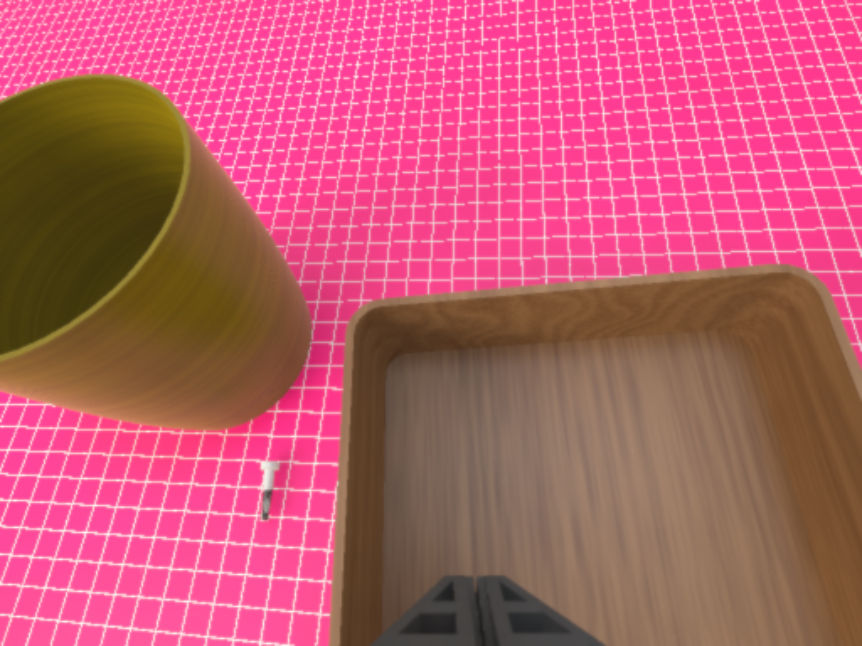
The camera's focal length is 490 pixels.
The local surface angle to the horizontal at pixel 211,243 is 90°.
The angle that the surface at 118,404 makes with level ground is 88°.
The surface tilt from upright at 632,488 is 90°.
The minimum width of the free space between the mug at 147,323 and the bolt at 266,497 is 0.8 inches.
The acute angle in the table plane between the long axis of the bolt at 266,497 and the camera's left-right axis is 88°.
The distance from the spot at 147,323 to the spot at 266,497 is 3.8 inches.
